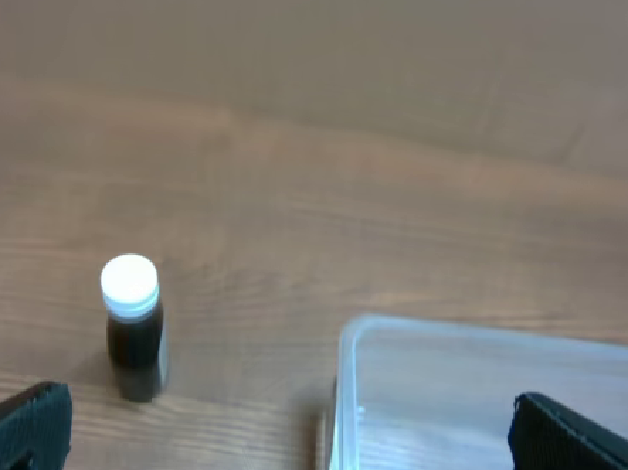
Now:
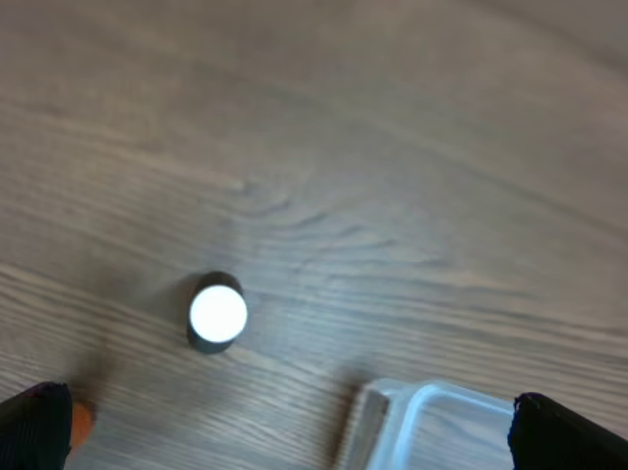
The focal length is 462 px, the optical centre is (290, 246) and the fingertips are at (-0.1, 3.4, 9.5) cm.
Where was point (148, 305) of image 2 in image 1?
[76, 374]
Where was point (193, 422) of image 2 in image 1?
out of view
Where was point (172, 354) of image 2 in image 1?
[104, 418]
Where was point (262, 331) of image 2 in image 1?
[201, 378]
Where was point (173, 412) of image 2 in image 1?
out of view
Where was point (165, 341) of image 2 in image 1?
[95, 406]
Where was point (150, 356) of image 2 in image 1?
[79, 423]
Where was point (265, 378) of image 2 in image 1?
[213, 425]
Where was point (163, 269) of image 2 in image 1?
[90, 339]
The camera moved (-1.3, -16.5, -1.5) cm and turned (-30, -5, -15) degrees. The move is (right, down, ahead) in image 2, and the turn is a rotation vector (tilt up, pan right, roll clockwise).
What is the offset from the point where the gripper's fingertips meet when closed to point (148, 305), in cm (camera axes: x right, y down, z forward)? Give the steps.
In image 1: (76, 374)
Lens distortion: small
Corrected for the turn = (76, 374) rotated by (30, 5, 15) degrees = (126, 74)
Disparity in y = 74 - 305 = -231 px
Pixels from centre = 74 - 246 = -172 px
Depth = (focal length * move down - pixels from centre * move ahead) / disparity = (462 * (-16.5) - (-172) * (-1.5)) / (-231) = (-7623 - 258) / (-231) = -7881 / (-231) = 34.1 cm
Right of the camera = (x - centre x) * depth / focal length = (148 - 290) * 34.1 / 462 = -10.5 cm
Down from the camera = (y - centre y) * depth / focal length = (305 - 246) * 34.1 / 462 = 4.4 cm
Offset = (right, down, depth) - fingertips = (-10.5, 4.4, 34.1) - (-0.1, 3.4, 9.5) = (-10.4, 1.0, 24.6) cm
Is that point where the fingertips would close? no
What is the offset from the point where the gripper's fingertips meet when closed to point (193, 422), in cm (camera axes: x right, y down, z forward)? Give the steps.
In image 1: out of view, so can't triangulate
Estimated depth ~ 33.6 cm
Right of the camera = (x - centre x) * depth / focal length = (193 - 290) * 33.6 / 462 = -7.1 cm
Down from the camera = (y - centre y) * depth / focal length = (422 - 246) * 33.6 / 462 = 12.8 cm
Offset = (right, down, depth) - fingertips = (-7.1, 12.8, 33.6) - (-0.1, 3.4, 9.5) = (-7.0, 9.4, 24.1) cm
Is that point where the fingertips would close? no
